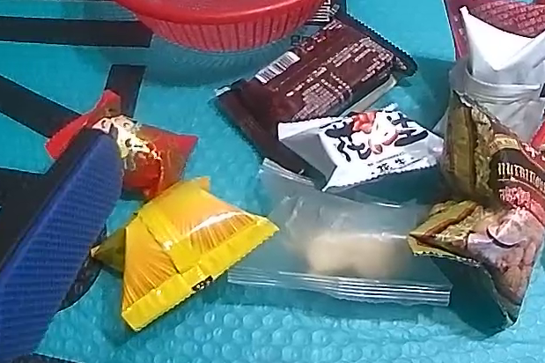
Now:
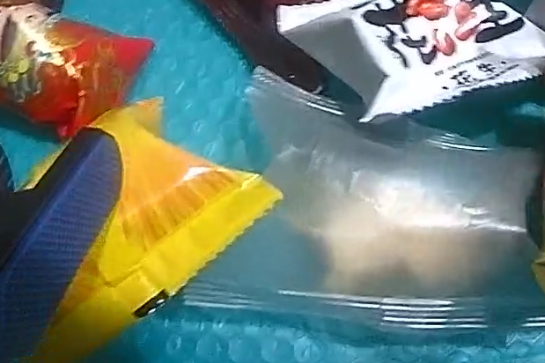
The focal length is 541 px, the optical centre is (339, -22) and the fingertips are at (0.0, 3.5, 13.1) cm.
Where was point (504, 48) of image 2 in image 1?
[413, 149]
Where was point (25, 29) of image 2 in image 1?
[123, 131]
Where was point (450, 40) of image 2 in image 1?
[378, 145]
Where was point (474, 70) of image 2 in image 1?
[392, 162]
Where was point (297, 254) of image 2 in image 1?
[290, 259]
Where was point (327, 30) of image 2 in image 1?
[305, 139]
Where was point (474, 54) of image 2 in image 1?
[393, 153]
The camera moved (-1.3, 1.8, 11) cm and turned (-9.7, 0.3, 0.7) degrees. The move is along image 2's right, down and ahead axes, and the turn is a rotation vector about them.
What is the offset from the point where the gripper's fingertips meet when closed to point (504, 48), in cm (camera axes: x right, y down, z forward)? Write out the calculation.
Same point in image 1: (413, 149)
Lens distortion: small
Without the rotation = (413, 149) rotated by (9.7, -0.3, -0.7) degrees = (409, 52)
Parallax in x = 409 - 504 = -95 px
Pixels from centre = 409 - 339 = 70 px
Depth = (focal length × move right - pixels from centre × move ahead) / parallax = (541 × (-1.3) - 70 × 11) / (-95) = (-703.3 - 770) / (-95) = -1473.3 / (-95) = 15.5 cm
Right of the camera ≈ 4.9 cm
Down from the camera ≈ 2.1 cm
From the fingertips = (right, down, depth) - fingertips = (4.9, 2.1, 15.5) - (0.0, 3.5, 13.1) = (4.9, -1.4, 2.4) cm
Would closing now pinch that exact spot? no
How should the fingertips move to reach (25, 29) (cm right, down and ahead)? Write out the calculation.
Same point in image 1: (123, 131)
Lens distortion: too large to triangulate
Depth by eye ≈ 14.2 cm
Right of the camera ≈ -9.4 cm
Down from the camera ≈ 1.5 cm
From the fingertips = (right, down, depth) - fingertips = (-9.4, 1.5, 14.2) - (0.0, 3.5, 13.1) = (-9.4, -2.0, 1.1) cm
Would closing now pinch that exact spot? no
